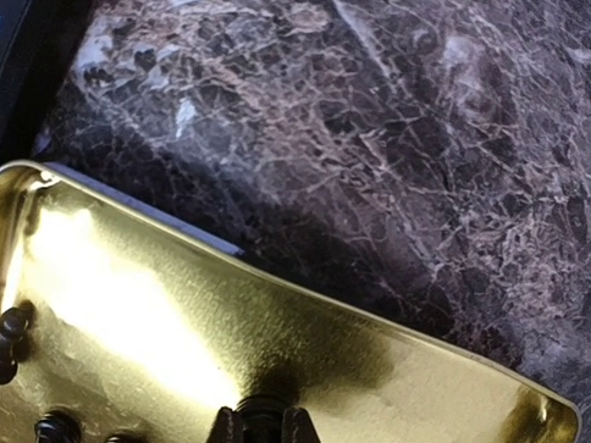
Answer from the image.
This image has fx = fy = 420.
**What depth would a depth sensor at the camera report for the spot at (139, 280)? Reply in plain English.**
It's 3.9 inches away.

**What depth would a depth sensor at the camera report for the spot at (352, 432)? Reply in plain English.**
It's 4.2 inches away.

**What depth would a depth sensor at the camera report for the spot at (97, 29)? Reply in plain English.**
It's 3.5 inches away.

**What depth would a depth sensor at the camera report for the spot at (388, 65)? Reply in plain English.**
It's 3.5 inches away.

**What depth would a depth sensor at the camera report for the spot at (248, 416)? Reply in plain English.**
It's 3.4 inches away.

